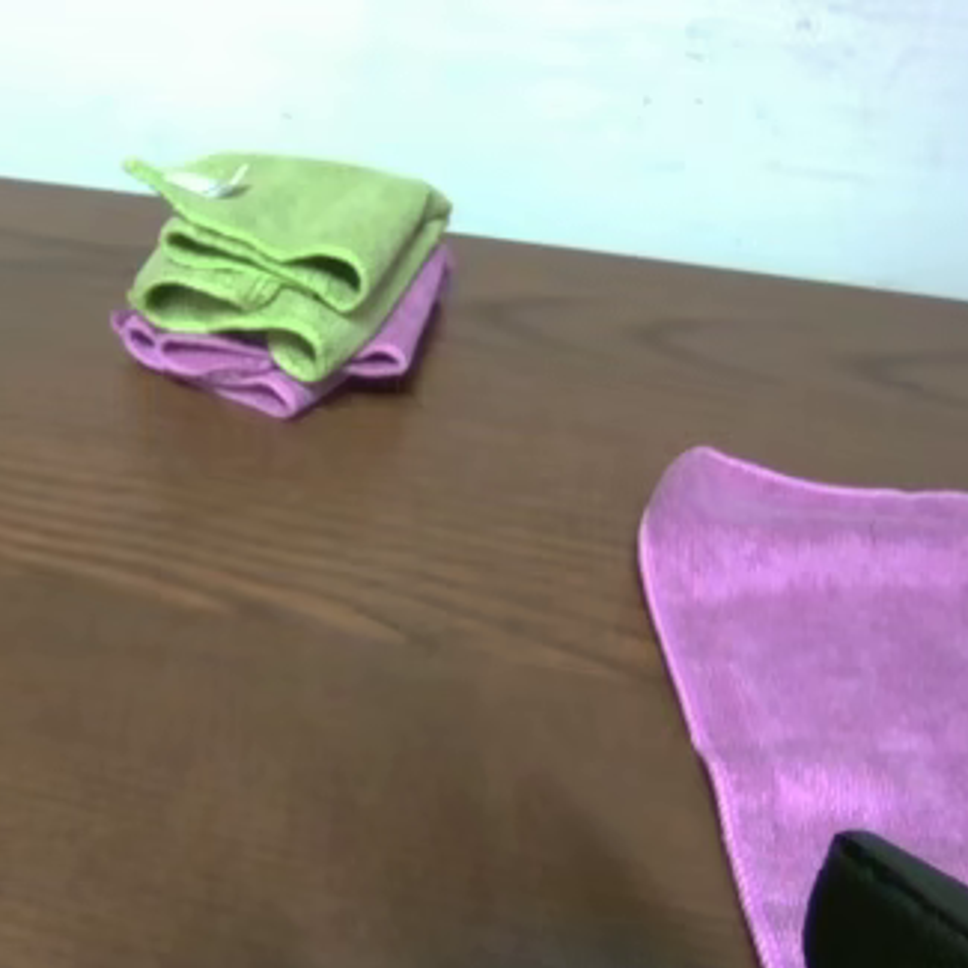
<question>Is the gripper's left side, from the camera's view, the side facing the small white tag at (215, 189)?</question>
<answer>Yes.</answer>
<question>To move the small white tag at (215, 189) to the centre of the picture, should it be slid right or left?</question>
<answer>Right.</answer>
